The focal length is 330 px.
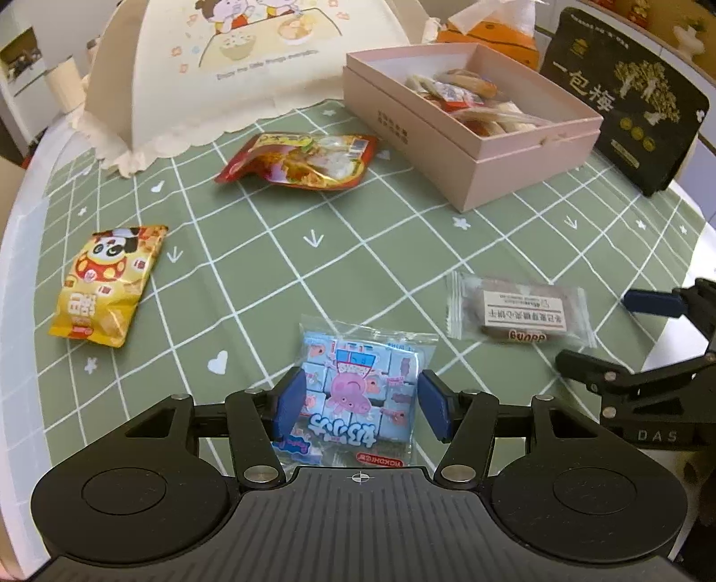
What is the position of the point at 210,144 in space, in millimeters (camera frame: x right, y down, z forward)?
(-158, -160, 304)

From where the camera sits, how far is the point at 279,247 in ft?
0.748

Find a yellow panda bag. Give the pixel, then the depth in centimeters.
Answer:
(107, 286), 18.4 centimeters

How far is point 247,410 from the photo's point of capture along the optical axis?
0.283 ft

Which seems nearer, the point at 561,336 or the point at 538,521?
the point at 538,521

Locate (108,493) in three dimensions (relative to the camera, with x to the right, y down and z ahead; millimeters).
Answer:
(-50, 39, 43)

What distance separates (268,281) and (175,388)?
92mm

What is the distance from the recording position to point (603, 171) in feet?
0.948

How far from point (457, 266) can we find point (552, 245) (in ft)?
0.291

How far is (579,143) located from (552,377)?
230 millimetres

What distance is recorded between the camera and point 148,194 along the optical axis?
0.265m

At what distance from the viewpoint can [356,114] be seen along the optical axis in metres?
0.316

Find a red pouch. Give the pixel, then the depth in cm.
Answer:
(300,161), 24.9 cm

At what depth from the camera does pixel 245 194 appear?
0.846 ft

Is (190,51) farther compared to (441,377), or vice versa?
(190,51)

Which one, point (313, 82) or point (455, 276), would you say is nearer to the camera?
point (455, 276)

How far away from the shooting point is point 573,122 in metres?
0.219

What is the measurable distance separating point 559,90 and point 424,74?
162 mm

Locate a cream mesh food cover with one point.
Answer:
(223,67)

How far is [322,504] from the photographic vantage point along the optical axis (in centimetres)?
5.2

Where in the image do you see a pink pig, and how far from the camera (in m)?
(358, 394), 0.143 m

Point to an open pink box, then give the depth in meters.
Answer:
[474,147], 0.198 meters
